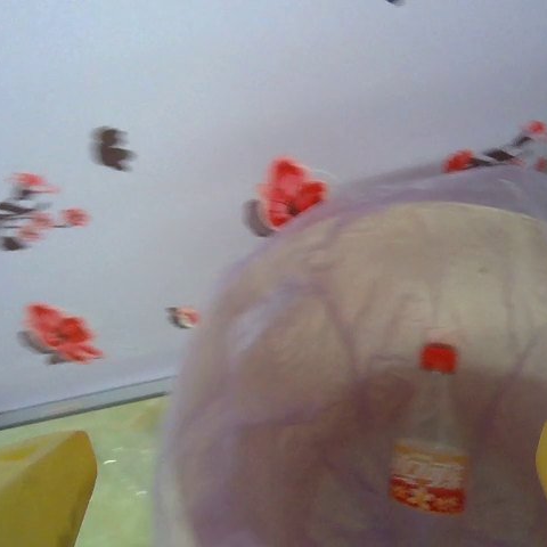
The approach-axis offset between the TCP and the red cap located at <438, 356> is 25.2 centimeters.
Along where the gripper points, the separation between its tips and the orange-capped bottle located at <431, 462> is 18.8 centimeters.
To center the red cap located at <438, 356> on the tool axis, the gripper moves 11.3 centimeters right and 15.5 centimeters down.
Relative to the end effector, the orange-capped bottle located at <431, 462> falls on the right.
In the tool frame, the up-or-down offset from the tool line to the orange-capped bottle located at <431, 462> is 21.2 centimeters down.
